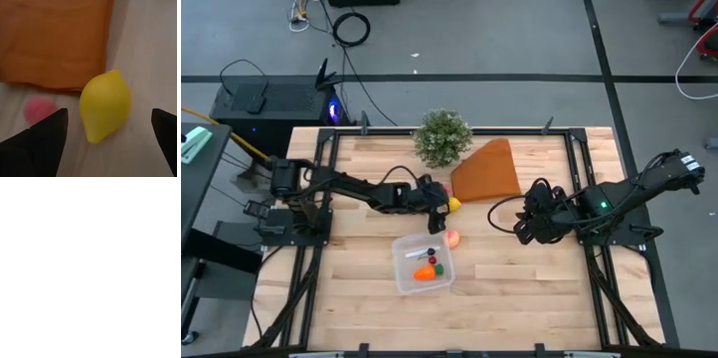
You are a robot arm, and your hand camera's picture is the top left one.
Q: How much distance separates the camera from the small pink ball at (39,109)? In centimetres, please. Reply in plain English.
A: Its depth is about 14 centimeters.
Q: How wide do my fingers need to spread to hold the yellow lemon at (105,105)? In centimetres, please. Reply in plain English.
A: About 4 centimeters across.
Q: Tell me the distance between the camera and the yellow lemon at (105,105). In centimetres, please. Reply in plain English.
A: About 12 centimeters.
